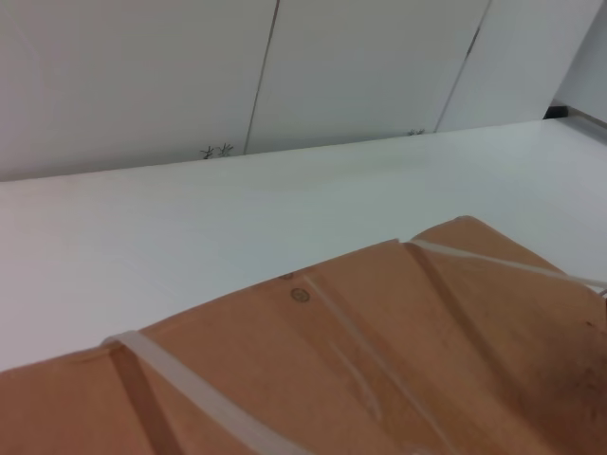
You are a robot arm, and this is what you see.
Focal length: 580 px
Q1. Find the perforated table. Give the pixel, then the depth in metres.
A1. I don't see any perforated table in this image.

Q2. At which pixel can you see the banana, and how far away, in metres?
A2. I don't see a banana.

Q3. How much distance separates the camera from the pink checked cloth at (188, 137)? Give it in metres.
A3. I don't see any pink checked cloth in this image.

